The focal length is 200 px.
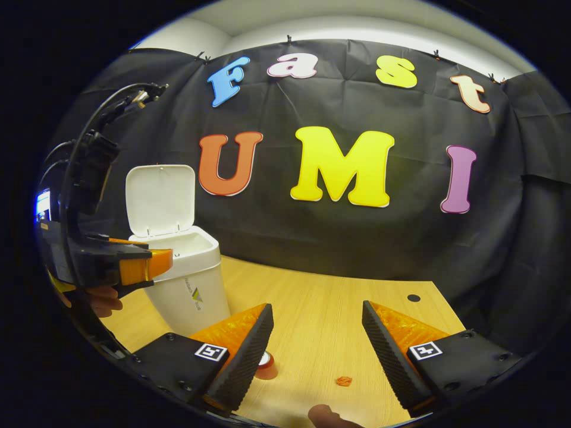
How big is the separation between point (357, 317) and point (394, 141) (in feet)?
2.264

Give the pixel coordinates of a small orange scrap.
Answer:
(344, 381)

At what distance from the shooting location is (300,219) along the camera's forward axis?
718 millimetres

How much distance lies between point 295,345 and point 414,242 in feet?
1.898

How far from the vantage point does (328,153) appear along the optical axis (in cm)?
64.4

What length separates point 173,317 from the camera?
293mm

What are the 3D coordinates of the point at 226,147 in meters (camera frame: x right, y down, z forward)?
(-0.261, -0.318, 0.749)

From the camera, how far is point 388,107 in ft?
1.839

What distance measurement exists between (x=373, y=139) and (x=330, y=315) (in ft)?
2.245

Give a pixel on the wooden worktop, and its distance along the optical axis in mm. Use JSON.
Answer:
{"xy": [318, 321], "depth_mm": 453}

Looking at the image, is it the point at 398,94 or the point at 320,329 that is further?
the point at 398,94

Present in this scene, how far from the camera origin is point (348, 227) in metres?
0.665

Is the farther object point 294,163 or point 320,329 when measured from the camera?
point 294,163

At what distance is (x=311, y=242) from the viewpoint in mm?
720

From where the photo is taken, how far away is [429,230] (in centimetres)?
56.5

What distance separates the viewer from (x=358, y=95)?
1.946 feet

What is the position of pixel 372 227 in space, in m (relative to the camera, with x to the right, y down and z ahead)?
(0.312, 0.057, 0.638)

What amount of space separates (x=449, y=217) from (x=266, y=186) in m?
0.735

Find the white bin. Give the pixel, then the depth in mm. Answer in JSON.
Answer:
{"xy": [187, 285], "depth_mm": 320}

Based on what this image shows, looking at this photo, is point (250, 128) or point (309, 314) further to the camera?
point (250, 128)
